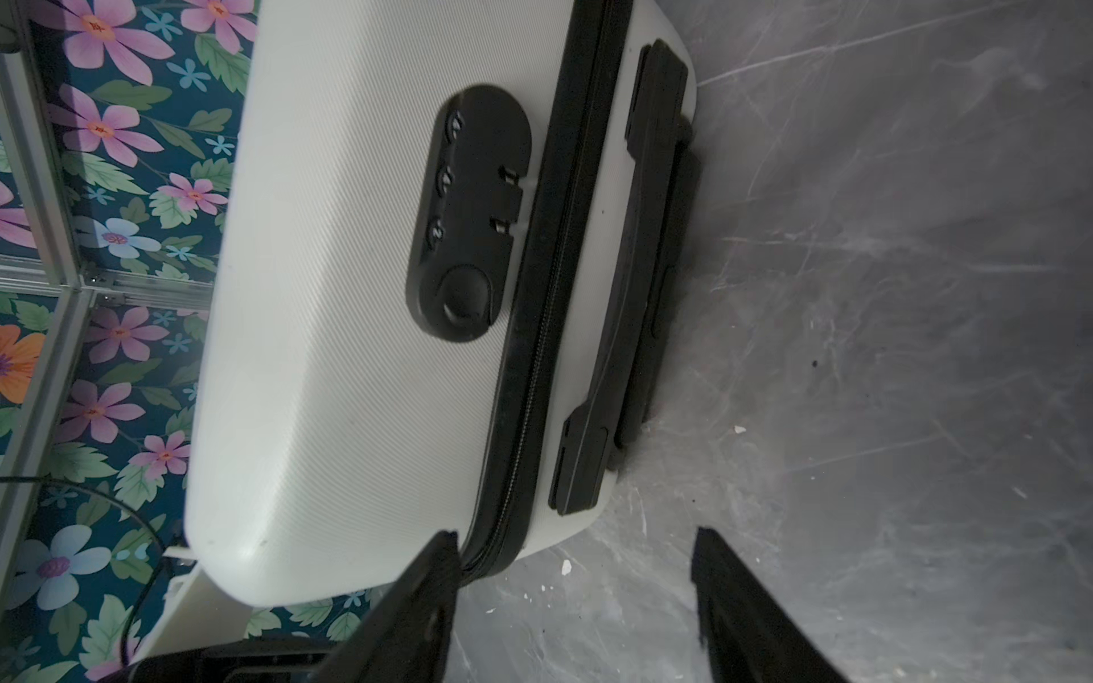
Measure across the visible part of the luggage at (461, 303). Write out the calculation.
Real size ≈ 21.1 cm
Edge pixels: (220, 264), (664, 337)
Apparent size = sqrt((664 - 220)^2 + (337 - 264)^2) = 450 px
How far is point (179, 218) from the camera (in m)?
0.566
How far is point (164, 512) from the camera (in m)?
0.564
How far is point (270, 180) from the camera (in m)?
0.133
